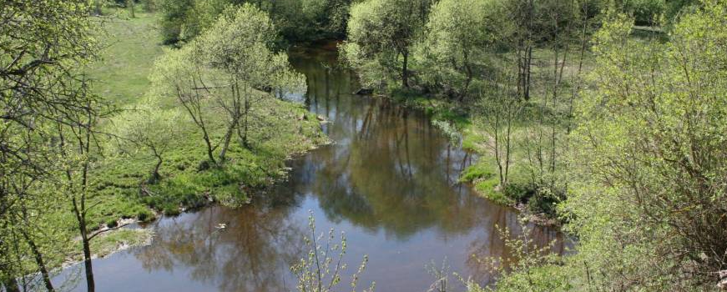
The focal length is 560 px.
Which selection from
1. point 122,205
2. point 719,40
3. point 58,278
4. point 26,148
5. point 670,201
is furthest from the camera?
point 122,205

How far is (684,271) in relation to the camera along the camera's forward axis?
43.5 ft

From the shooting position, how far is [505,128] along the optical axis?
3503 centimetres

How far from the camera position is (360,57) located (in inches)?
1983

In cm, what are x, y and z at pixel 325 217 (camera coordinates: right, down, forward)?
(-202, 375, 2949)

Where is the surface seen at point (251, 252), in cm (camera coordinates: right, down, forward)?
(-514, 489, 2584)

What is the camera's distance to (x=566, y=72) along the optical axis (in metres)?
49.7

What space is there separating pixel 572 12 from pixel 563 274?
38.6m

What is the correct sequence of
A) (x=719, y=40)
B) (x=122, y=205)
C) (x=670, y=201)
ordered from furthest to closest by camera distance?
(x=122, y=205) > (x=719, y=40) > (x=670, y=201)

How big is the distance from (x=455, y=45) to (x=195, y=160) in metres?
22.6

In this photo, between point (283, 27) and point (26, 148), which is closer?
point (26, 148)

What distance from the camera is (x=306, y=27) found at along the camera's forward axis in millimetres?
64266

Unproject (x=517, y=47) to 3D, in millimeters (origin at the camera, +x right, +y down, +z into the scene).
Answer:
(12049, -7718, 43419)

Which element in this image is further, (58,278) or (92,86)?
(58,278)

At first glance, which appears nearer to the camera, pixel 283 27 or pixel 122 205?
pixel 122 205

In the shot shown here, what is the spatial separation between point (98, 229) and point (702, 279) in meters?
24.2

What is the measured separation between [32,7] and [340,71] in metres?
48.5

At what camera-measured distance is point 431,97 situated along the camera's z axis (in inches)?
1882

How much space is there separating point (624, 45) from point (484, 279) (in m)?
11.4

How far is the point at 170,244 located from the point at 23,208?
48.4 ft

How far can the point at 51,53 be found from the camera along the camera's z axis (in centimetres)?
1006

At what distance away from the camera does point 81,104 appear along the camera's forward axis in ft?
34.1

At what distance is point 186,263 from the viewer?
2487 centimetres
